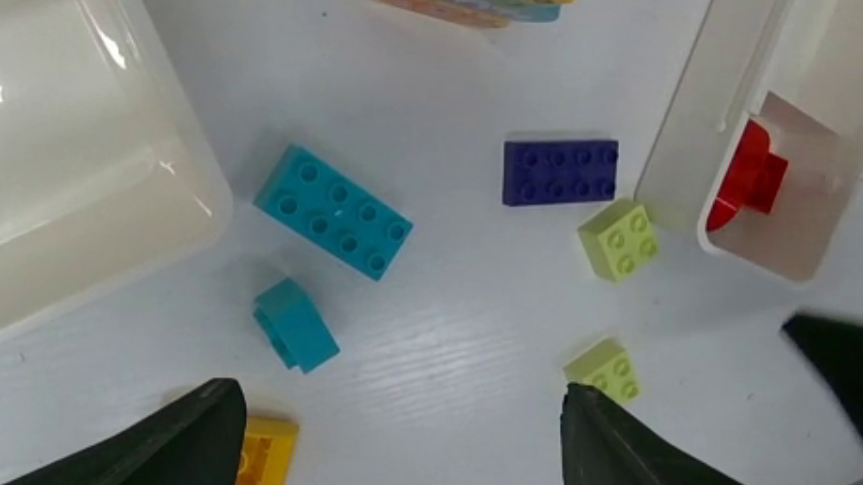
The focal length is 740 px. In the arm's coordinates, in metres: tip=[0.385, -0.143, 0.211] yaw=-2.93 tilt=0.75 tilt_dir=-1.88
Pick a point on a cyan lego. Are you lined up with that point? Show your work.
Cyan lego: pixel (303, 196)
Going straight down, the gripper lands at: (218, 253)
Error right in the image ≈ 0.034 m
Error up in the image ≈ 0.024 m
Image right, in the arm's axes = (cos(yaw), sin(yaw)) = (cos(-2.93), sin(-2.93)) = (-0.978, -0.210)
Image up, in the arm's axes = (-sin(yaw), cos(yaw)) = (0.210, -0.978)
Move = error right × image right + error up × image up = 0.034 × (-0.978, -0.210) + 0.024 × (0.210, -0.978) = (-0.028, -0.031) m
Target = tip + move = (0.385, -0.143) + (-0.028, -0.031) = (0.357, -0.174) m
Distance to move = √((-0.028)² + (-0.031)²) = 0.042 m
Lined up (within 0.02 m)? 0.042 ≥ 0.02, so no
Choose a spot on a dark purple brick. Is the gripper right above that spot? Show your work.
Dark purple brick: pixel (546, 173)
Going straight down, the gripper lands at: (218, 253)
Error right in the image ≈ 0.161 m
Error up in the image ≈ 0.031 m
Image right, in the arm's axes = (cos(yaw), sin(yaw)) = (cos(-2.93), sin(-2.93)) = (-0.978, -0.210)
Image up, in the arm's axes = (-sin(yaw), cos(yaw)) = (0.210, -0.978)
Move = error right × image right + error up × image up = 0.161 × (-0.978, -0.210) + 0.031 × (0.210, -0.978) = (-0.151, -0.064) m
Target = tip + move = (0.385, -0.143) + (-0.151, -0.064) = (0.234, -0.207) m
Distance to move = √((-0.151)² + (-0.064)²) = 0.164 m
Lined up (within 0.02 m)? 0.164 ≥ 0.02, so no
